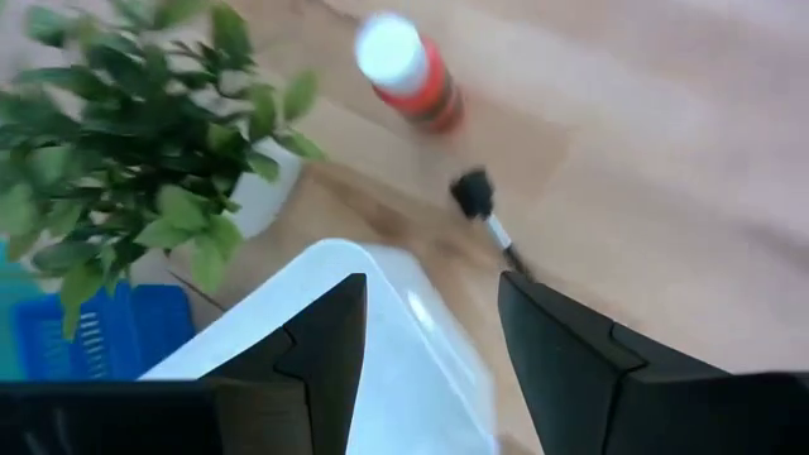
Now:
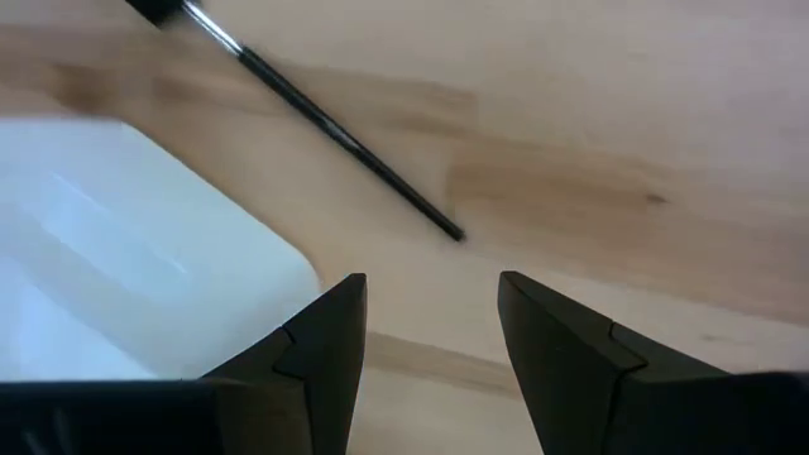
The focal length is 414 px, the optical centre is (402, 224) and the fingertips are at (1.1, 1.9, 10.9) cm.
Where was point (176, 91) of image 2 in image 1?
[450, 248]
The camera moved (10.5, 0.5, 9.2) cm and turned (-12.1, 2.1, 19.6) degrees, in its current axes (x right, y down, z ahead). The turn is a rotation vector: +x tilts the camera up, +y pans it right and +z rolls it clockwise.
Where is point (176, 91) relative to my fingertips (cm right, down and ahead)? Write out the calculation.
In image 1: (450, 248)
Lens distortion: small
With the camera's turn undone = (450, 248) rotated by (12.1, -2.1, -19.6) degrees = (426, 147)
Shift in x = 426 - 176 = 250 px
Pixels from centre = 426 - 402 = 24 px
Depth = (focal length * move right - pixels from centre * move ahead) / shift = (414 * 10.5 - 24 * 9.2) / 250 = (4347 - 220.8) / 250 = 4126.2 / 250 = 16.5 cm
Right of the camera = (x - centre x) * depth / focal length = (176 - 402) * 16.5 / 414 = -9.0 cm
Down from the camera = (y - centre y) * depth / focal length = (91 - 224) * 16.5 / 414 = -5.3 cm
From the fingertips = (right, down, depth) - fingertips = (-9.0, -5.3, 16.5) - (1.1, 1.9, 10.9) = (-10.1, -7.2, 5.6) cm
Is that point where the fingertips would close? no
